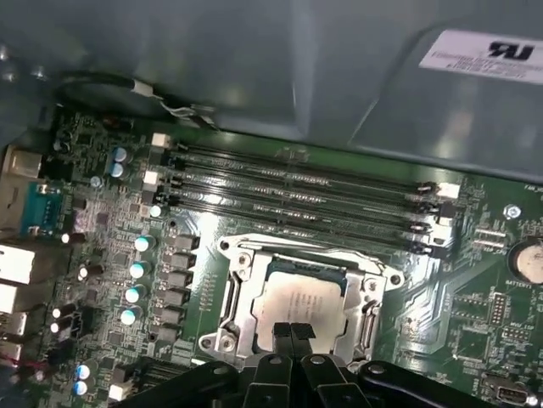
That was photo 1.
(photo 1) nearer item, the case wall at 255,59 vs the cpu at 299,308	The case wall
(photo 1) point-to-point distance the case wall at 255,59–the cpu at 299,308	126 millimeters
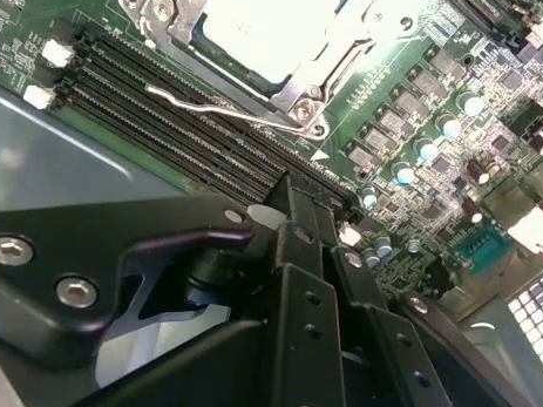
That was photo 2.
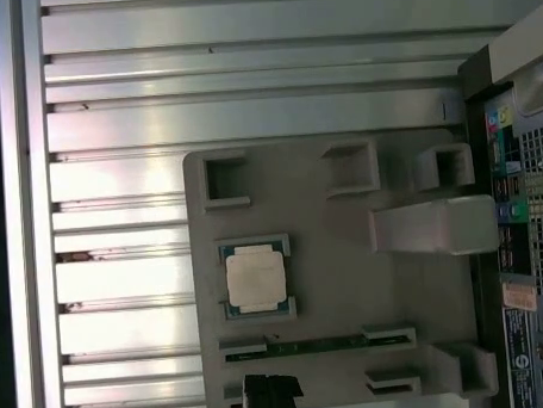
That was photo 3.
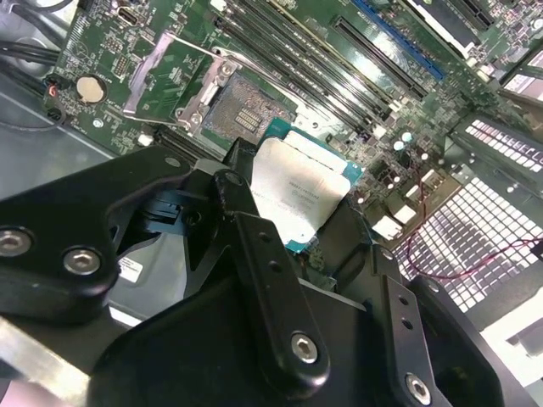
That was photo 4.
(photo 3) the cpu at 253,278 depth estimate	350 millimeters
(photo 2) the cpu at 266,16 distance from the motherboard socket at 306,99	38 millimeters
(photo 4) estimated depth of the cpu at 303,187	146 millimeters
